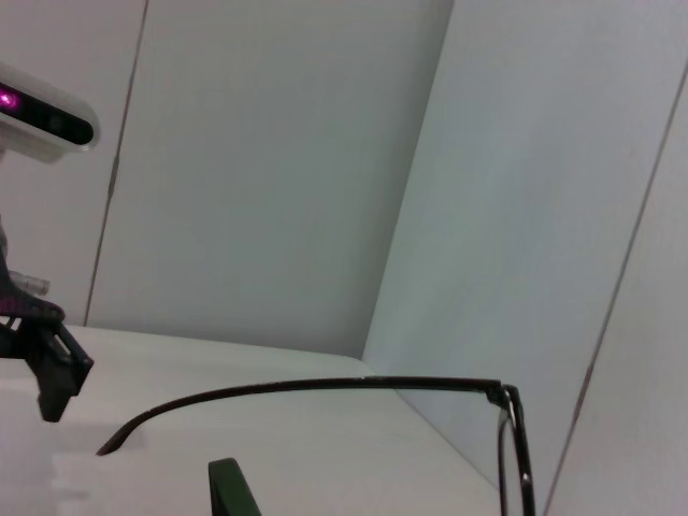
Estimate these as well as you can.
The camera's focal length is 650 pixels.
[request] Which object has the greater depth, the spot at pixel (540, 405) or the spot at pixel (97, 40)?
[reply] The spot at pixel (97, 40) is farther.
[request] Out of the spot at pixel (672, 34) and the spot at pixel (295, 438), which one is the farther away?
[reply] My answer is the spot at pixel (295, 438).
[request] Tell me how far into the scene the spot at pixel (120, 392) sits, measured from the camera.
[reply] The depth is 67.4 centimeters.
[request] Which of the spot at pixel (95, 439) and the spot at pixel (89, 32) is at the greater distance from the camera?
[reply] The spot at pixel (89, 32) is the more distant one.
